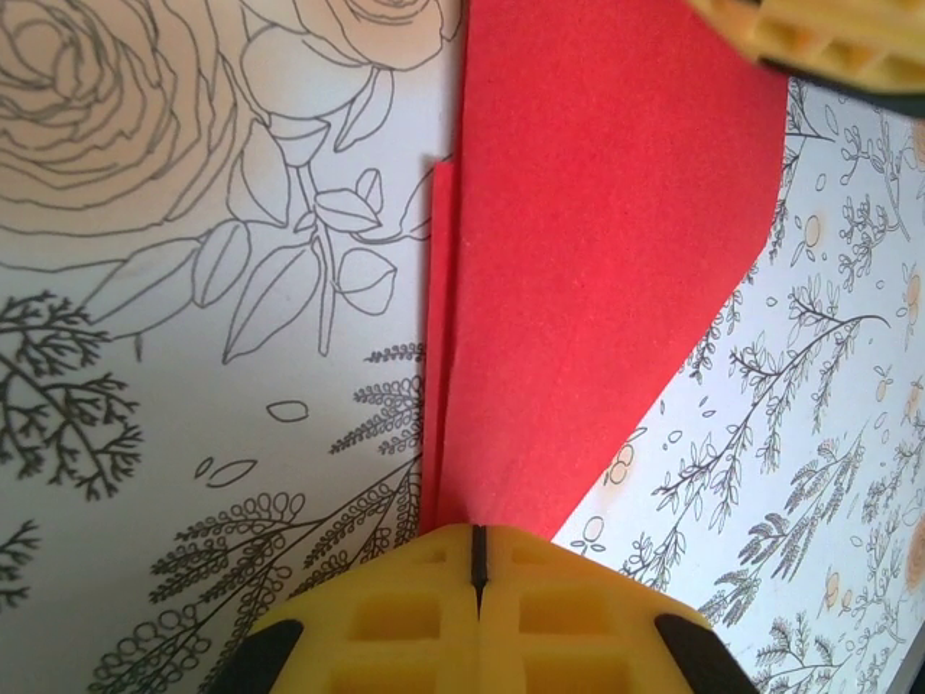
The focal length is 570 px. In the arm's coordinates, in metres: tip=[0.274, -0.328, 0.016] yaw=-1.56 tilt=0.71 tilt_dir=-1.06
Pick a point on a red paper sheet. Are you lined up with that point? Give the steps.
Red paper sheet: pixel (617, 165)
Spot straight below the gripper: (466, 546)
Gap right in the picture ≈ 0.033 m
Gap up in the picture ≈ 0.066 m
Picture right, in the arm's axes = (cos(yaw), sin(yaw)) = (cos(-1.56), sin(-1.56)) = (0.011, -1.000)
Picture up, in the arm's axes = (-sin(yaw), cos(yaw)) = (1.000, 0.011)
Move = gap right * picture right + gap up * picture up = 0.033 * (0.011, -1.000) + 0.066 * (1.000, 0.011) = (0.066, -0.032) m
New position = tip + move = (0.274, -0.328) + (0.066, -0.032) = (0.340, -0.360) m
Distance to move = sqrt(0.066^2 + (-0.032)^2) = 0.073 m
Lined up (within 0.02 m)? 0.073 >= 0.02, so no
